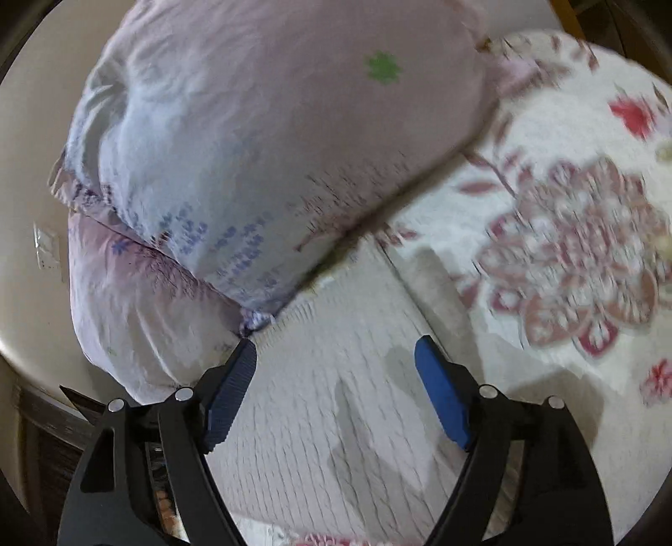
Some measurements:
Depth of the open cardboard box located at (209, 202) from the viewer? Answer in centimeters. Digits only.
Not found.
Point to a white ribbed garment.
(319, 378)
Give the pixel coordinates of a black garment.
No black garment in this image.
